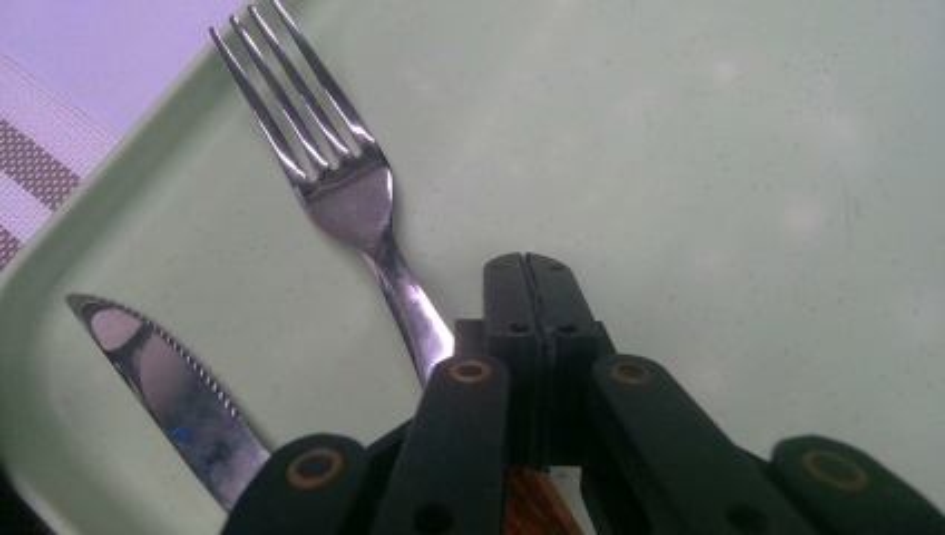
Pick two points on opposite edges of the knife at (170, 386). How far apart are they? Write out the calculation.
True size ≈ 1.5 cm
Edges: (144, 407), (199, 365)
Size in pixels = √((199 − 144)² + (407 − 365)²) = 69 px
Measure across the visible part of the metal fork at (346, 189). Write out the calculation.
True size ≈ 2.3 cm
Edges: (308, 211), (388, 166)
Size in pixels = √((388 − 308)² + (211 − 166)²) = 92 px
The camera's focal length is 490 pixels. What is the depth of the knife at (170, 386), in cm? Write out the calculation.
Distance from the camera = focal length × true size / size in pixels = 490 × 1.5 / 69 = 10.7 cm
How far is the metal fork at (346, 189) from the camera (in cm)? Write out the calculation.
Distance from the camera = focal length × true size / size in pixels = 490 × 2.3 / 92 = 12.2 cm
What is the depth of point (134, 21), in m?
0.145
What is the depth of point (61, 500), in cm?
10.2
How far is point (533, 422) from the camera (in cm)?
7.5
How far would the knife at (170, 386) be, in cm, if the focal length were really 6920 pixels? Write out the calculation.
Distance from the camera = focal length × true size / size in pixels = 6920 × 1.5 / 69 = 150.4 cm
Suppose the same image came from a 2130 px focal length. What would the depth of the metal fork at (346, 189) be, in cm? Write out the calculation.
Distance from the camera = focal length × true size / size in pixels = 2130 × 2.3 / 92 = 53.2 cm
